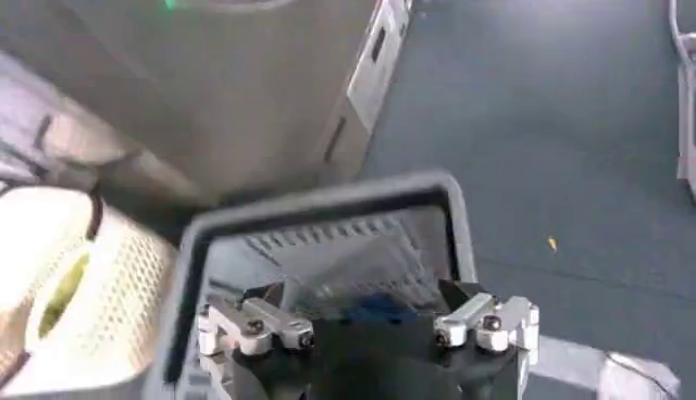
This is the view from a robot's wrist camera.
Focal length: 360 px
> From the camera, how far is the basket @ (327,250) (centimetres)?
37.8 centimetres
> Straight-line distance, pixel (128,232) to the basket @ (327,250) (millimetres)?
309 millimetres
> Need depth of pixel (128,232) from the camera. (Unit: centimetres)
49.8 centimetres
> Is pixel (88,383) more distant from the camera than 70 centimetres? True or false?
false
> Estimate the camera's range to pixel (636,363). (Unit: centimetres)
35.0 centimetres
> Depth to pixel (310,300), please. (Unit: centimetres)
48.4 centimetres
